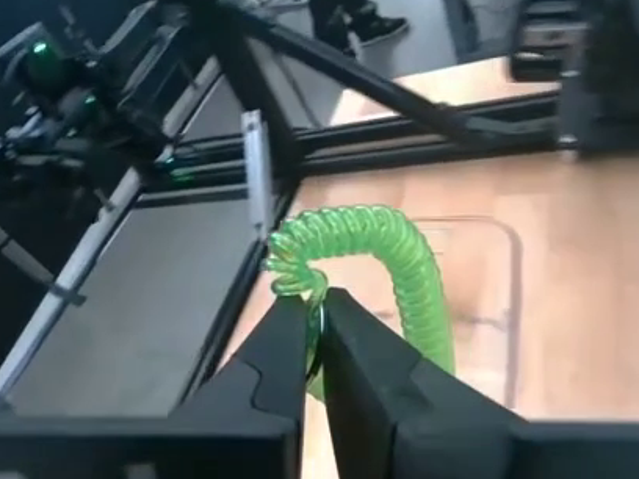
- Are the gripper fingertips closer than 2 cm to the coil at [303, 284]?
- yes
